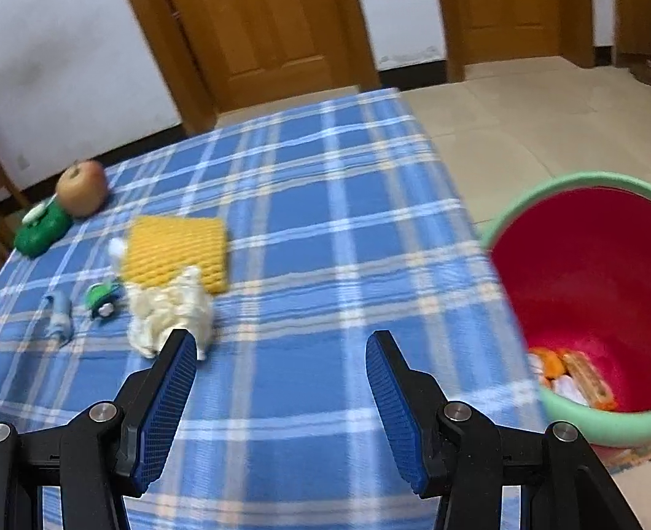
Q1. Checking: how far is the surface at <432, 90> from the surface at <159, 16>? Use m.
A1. 1.35

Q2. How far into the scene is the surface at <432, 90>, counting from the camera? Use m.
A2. 1.64

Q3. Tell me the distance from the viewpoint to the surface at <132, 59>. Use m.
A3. 1.42

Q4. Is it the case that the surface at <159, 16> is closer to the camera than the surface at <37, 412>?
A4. no

